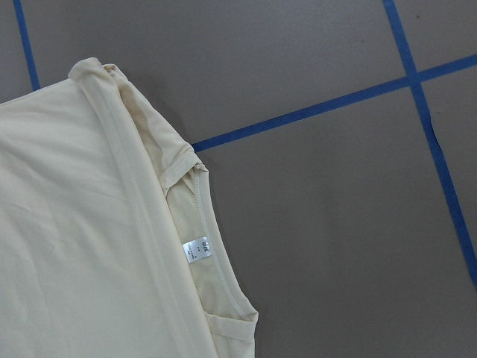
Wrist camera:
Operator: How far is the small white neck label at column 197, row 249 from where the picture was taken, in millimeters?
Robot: about 360 millimeters
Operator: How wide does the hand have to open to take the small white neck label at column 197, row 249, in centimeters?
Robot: about 2.7 centimeters
